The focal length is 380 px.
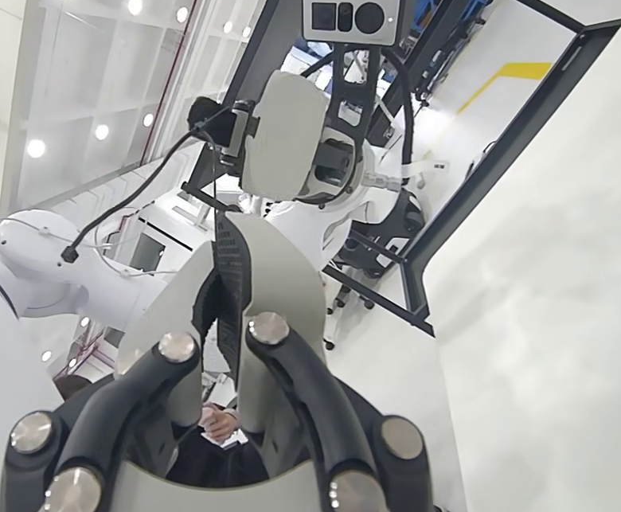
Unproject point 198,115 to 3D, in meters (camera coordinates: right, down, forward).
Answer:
(-0.071, -0.087, 0.228)

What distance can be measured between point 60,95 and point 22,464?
3.902m

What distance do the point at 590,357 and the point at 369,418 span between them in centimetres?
27.0

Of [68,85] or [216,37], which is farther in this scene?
[216,37]

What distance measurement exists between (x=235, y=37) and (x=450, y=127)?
323.4cm

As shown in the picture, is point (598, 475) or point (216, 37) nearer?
point (598, 475)

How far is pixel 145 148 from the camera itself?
181.71 inches

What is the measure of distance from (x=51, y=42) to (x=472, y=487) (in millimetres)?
3631

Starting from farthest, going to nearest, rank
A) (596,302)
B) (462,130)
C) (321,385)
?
(462,130)
(596,302)
(321,385)

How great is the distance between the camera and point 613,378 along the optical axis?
264 millimetres

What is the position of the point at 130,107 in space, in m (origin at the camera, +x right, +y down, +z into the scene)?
(-2.058, -1.663, 3.972)

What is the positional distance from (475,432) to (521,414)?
0.154ft

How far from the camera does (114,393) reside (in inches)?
2.77

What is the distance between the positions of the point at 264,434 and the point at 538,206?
1.365ft

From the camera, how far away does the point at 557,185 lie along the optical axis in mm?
409

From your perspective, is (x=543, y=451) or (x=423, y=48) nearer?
(x=543, y=451)

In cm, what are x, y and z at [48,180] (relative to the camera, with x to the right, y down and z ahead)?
(-262.7, -71.2, 336.6)

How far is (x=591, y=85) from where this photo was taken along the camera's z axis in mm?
434

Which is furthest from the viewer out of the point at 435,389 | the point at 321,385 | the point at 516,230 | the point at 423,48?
the point at 435,389

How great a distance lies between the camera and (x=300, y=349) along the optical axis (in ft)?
0.264

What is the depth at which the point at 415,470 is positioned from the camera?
0.072 meters

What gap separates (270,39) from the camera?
29.62 inches

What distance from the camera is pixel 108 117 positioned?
374.9 centimetres
